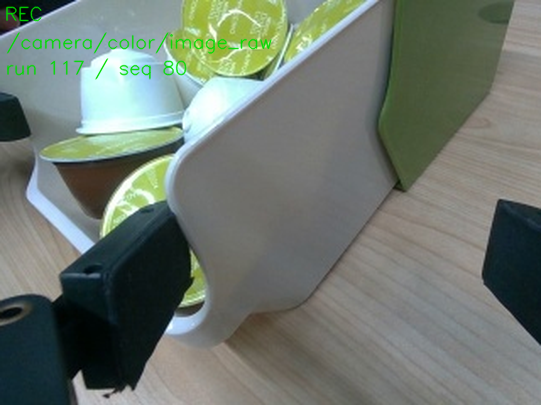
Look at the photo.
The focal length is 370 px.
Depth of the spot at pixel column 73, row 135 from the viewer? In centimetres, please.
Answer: 19 cm
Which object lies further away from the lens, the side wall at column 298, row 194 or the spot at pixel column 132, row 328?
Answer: the side wall at column 298, row 194
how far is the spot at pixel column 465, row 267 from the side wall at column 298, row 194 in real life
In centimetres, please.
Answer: 10 cm
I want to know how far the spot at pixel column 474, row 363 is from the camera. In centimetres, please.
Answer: 14 cm
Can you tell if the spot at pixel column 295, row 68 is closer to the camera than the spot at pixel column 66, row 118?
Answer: yes
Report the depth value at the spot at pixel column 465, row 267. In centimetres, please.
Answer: 17 cm
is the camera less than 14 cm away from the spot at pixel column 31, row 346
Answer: yes
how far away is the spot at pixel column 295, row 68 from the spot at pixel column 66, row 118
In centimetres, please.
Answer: 14 cm
